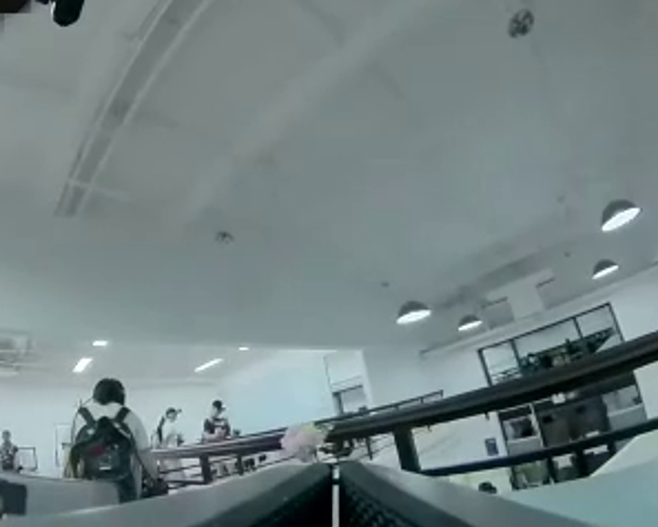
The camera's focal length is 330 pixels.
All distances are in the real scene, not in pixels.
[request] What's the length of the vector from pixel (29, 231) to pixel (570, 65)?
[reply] Roughly 584 centimetres
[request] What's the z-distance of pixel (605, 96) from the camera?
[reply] Roughly 303 centimetres
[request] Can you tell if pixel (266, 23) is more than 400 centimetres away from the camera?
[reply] No
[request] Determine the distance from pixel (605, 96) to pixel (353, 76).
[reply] Roughly 298 centimetres
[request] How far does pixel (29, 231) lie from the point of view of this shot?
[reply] Roughly 292 centimetres
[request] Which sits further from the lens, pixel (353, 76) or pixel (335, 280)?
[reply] Pixel (335, 280)
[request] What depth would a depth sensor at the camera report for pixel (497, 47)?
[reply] Roughly 263 centimetres
